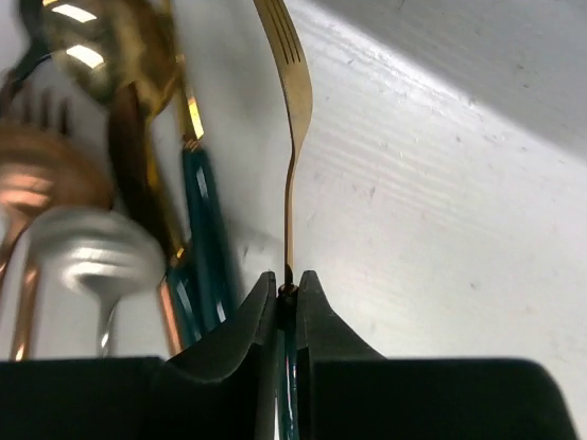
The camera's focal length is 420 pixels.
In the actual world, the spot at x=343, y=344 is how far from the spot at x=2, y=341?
17.1 cm.
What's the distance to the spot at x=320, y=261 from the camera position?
17.7 cm.
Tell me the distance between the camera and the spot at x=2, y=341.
18.2 cm.
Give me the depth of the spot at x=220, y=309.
16.4 cm.
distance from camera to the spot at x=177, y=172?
15.8 cm.
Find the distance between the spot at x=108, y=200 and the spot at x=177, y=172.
2.6 cm.
